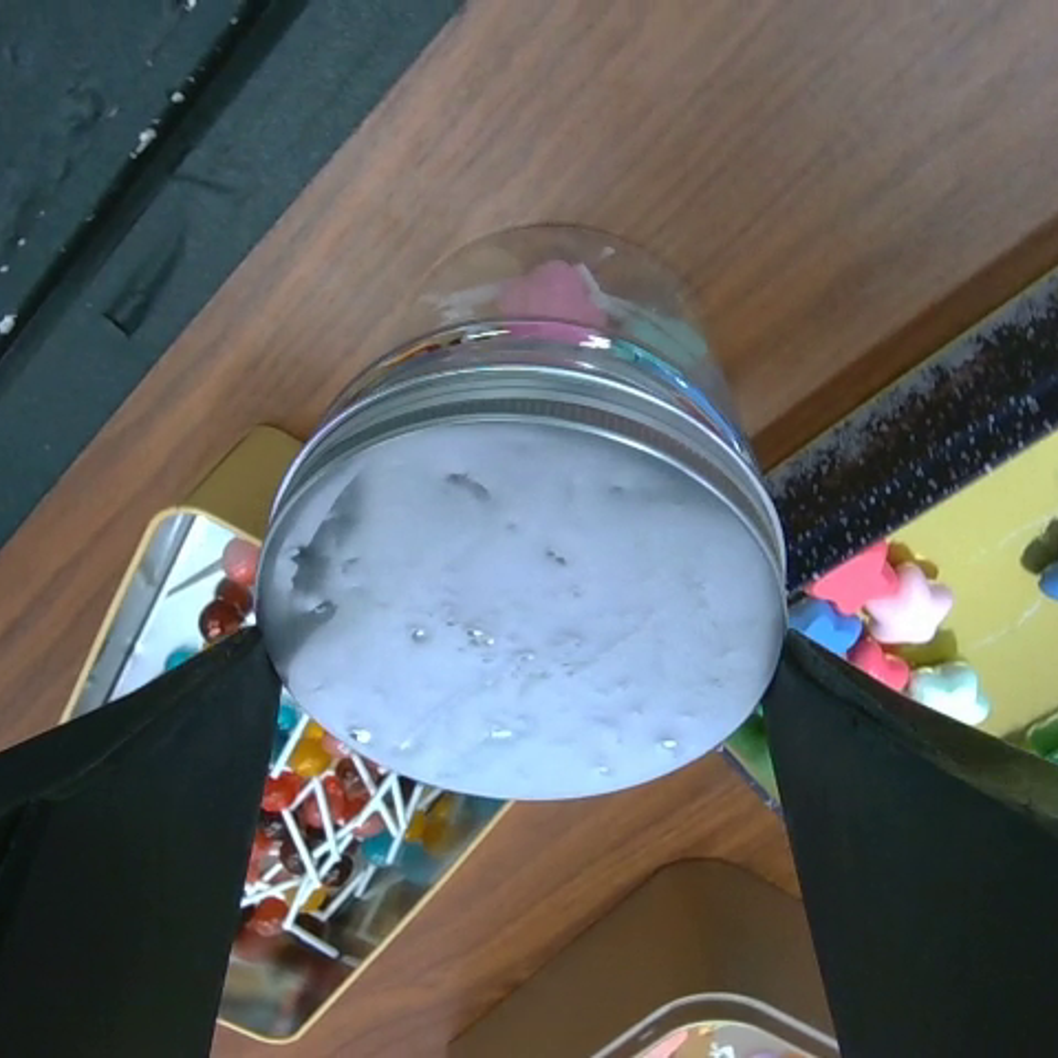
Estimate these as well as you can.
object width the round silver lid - 8 cm
